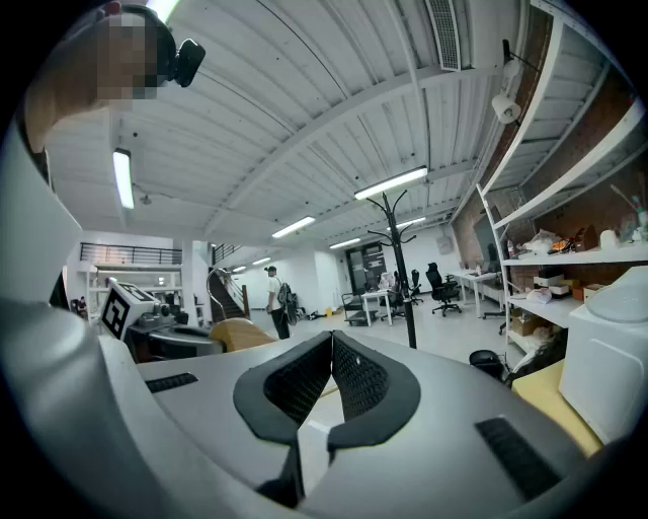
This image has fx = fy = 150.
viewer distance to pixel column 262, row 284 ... 17 ft
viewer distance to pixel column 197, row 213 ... 8 ft
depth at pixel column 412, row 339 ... 3 ft
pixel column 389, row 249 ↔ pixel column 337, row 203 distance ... 9 ft
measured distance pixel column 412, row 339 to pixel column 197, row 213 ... 13 ft
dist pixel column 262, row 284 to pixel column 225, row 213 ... 11 ft
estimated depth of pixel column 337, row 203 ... 11 ft
